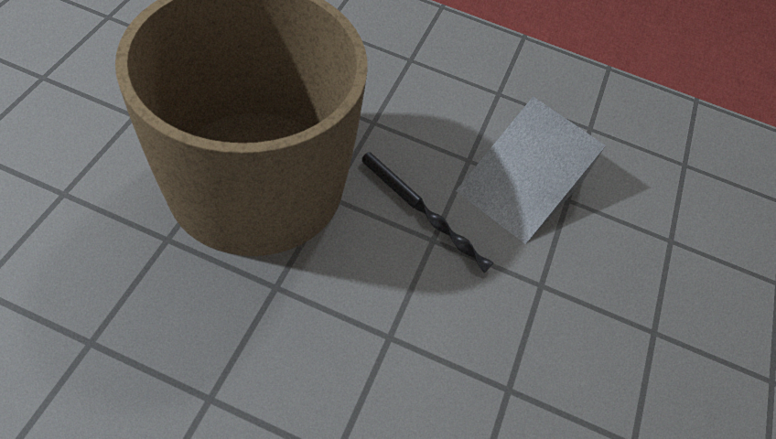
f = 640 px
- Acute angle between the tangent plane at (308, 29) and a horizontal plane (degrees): 88
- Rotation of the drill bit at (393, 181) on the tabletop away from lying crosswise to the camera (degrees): 46
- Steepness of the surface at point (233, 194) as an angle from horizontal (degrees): 87
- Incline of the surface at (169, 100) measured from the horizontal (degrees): 86
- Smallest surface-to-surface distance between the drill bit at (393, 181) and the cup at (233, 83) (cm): 1
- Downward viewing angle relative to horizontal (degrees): 56
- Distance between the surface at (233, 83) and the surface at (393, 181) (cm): 9
